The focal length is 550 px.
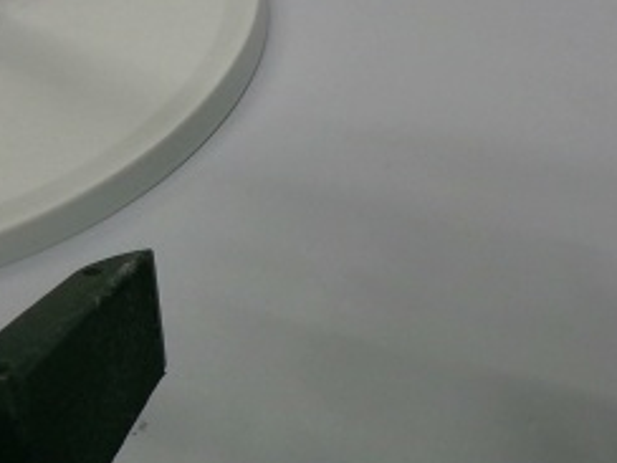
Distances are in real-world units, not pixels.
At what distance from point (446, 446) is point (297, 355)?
0.123 ft

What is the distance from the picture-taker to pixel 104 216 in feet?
0.50

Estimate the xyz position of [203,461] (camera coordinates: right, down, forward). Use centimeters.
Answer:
(-2.1, 4.7, 11.3)

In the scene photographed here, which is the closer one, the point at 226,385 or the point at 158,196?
the point at 226,385

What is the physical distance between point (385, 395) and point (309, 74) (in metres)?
0.11

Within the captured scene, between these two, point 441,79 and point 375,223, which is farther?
point 441,79

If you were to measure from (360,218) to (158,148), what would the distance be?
59 mm

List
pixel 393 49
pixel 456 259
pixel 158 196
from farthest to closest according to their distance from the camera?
pixel 393 49, pixel 158 196, pixel 456 259

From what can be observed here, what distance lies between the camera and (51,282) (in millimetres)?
144

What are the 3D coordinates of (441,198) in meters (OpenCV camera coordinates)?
(0.036, -0.009, 0.144)

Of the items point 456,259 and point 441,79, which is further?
point 441,79

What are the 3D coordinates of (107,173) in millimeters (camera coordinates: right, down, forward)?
(-52, -15, 149)

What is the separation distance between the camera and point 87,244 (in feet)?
0.49

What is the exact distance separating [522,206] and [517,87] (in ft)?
0.15

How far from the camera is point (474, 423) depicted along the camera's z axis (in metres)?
0.11

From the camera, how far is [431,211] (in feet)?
0.47

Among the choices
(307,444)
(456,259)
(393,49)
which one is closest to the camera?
(307,444)

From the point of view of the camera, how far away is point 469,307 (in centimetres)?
12.6

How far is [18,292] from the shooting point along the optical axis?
14.3cm

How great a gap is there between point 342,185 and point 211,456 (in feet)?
0.24

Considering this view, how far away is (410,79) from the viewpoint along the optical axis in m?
0.17

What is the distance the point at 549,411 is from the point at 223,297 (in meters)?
0.08

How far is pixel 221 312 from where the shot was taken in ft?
0.43
